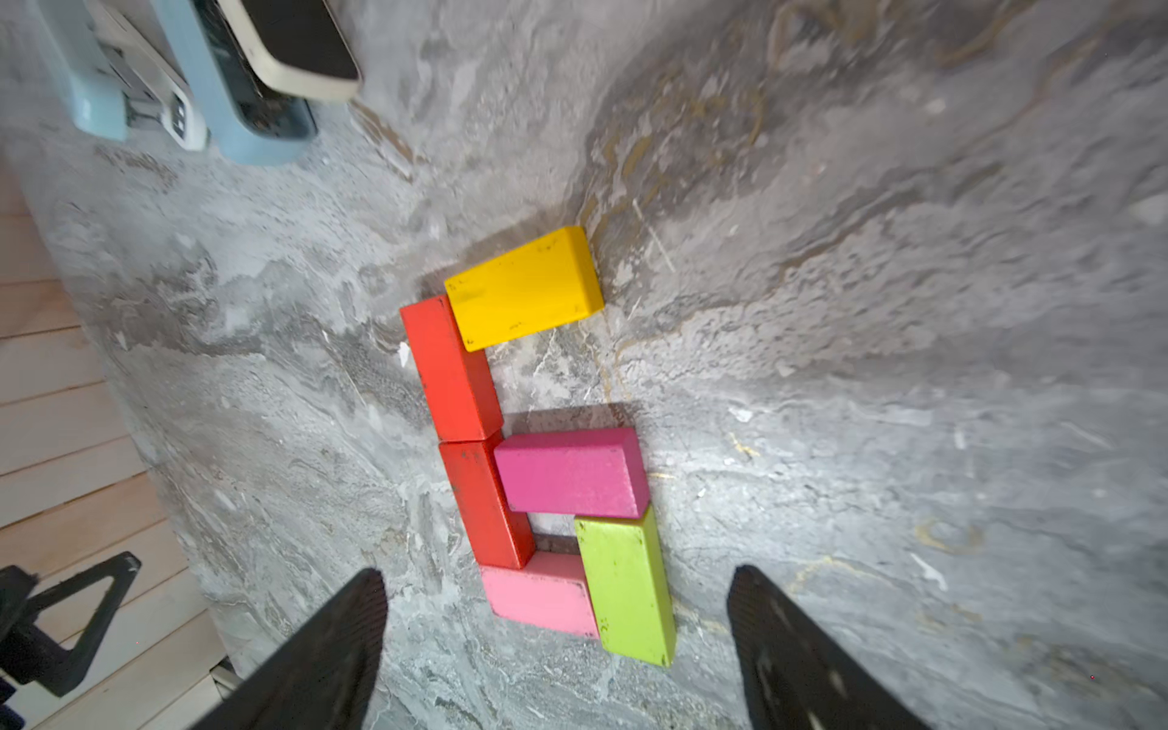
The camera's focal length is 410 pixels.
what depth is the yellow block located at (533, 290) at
0.146 m
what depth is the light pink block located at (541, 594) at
0.188 m
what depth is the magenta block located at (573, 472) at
0.160 m
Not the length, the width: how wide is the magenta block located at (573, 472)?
0.031 m
